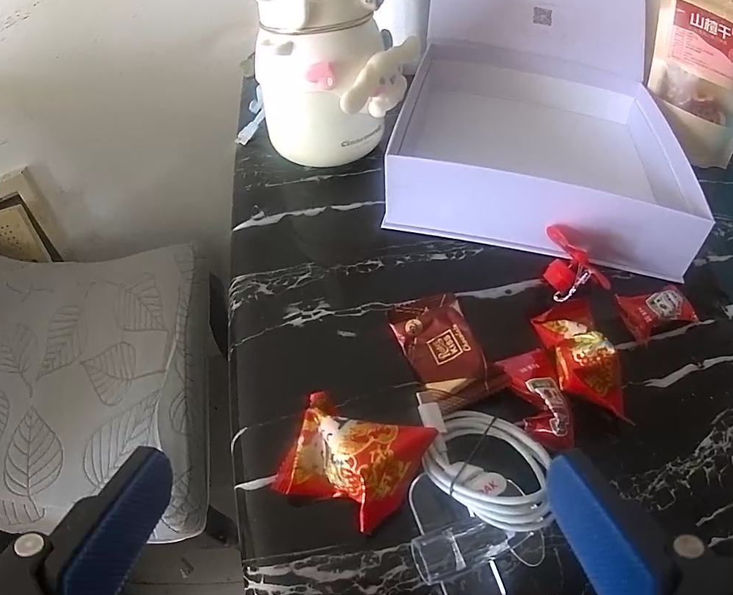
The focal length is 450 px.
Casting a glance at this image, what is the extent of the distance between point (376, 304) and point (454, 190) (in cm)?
8.3

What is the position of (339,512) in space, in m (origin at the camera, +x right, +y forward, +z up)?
(-0.012, 0.188, -0.098)

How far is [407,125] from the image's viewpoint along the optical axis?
310 millimetres

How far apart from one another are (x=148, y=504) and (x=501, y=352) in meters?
0.196

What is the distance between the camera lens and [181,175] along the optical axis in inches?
26.99

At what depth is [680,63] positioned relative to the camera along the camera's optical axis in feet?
0.987

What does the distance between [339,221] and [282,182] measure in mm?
68

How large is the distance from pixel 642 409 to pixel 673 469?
39 mm

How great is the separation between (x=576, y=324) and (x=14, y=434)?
0.668 meters

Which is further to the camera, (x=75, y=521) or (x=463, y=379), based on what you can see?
(x=463, y=379)

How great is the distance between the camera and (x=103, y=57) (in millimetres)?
502

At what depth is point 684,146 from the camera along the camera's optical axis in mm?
344

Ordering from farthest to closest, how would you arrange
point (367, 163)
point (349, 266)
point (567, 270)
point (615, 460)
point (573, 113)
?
1. point (573, 113)
2. point (367, 163)
3. point (349, 266)
4. point (567, 270)
5. point (615, 460)

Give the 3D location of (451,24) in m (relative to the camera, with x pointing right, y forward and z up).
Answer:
(0.082, 0.372, 0.265)

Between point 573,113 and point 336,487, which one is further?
point 573,113

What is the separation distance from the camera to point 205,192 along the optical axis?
71.9 cm

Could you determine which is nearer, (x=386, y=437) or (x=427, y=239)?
(x=386, y=437)

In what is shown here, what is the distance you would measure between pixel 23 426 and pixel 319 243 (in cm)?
52.7

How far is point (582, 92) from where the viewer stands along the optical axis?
37.6 centimetres

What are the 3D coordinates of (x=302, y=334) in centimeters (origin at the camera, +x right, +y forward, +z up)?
(-3.6, 25.0, -2.1)

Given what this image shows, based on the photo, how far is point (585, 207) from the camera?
0.243 m

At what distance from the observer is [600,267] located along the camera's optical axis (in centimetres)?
27.1

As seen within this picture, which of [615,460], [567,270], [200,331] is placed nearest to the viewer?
[615,460]
